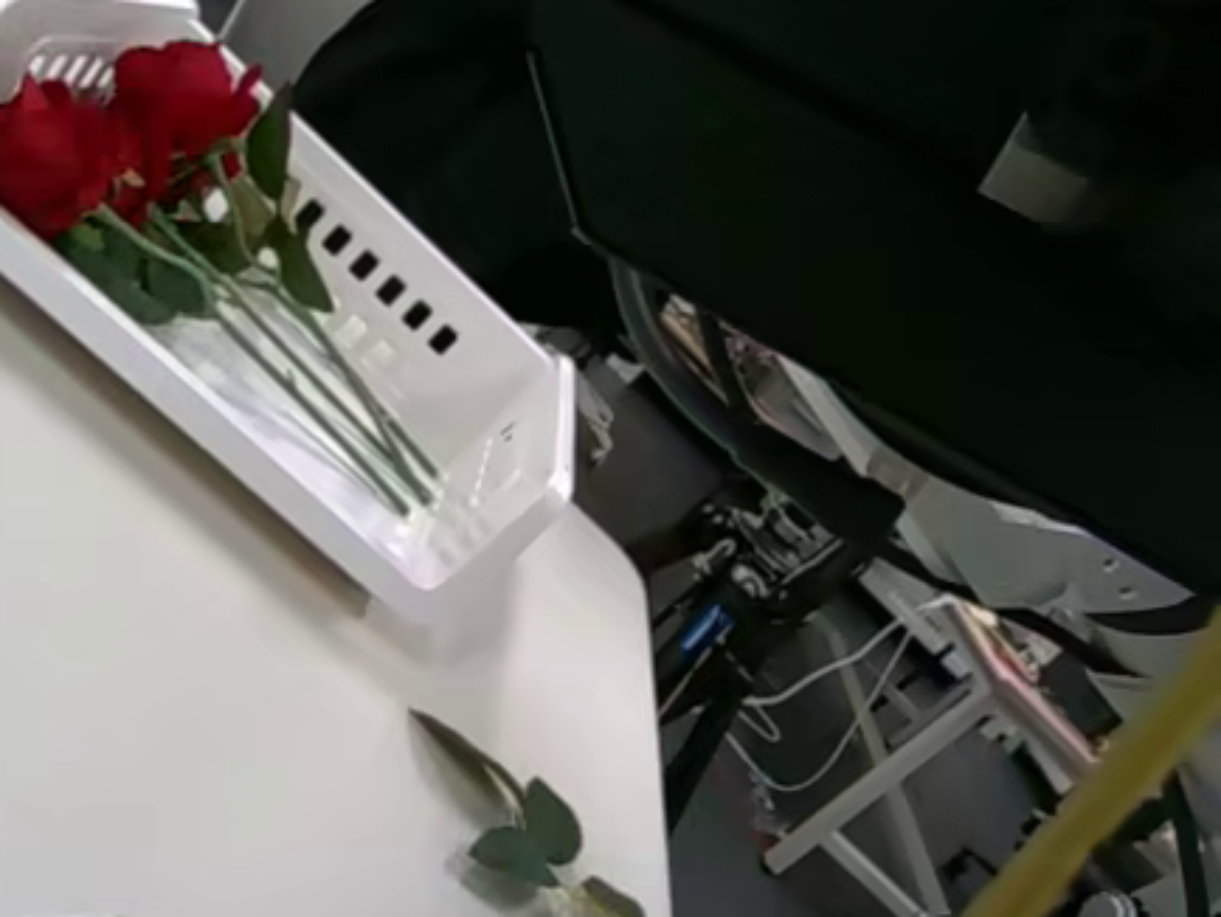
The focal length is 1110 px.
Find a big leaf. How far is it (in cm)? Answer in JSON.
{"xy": [552, 825], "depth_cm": 54.2}
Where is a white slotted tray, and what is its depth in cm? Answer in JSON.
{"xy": [474, 431], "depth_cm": 78.0}
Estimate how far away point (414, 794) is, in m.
0.494
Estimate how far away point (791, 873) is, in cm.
268.3
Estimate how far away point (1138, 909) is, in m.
1.941
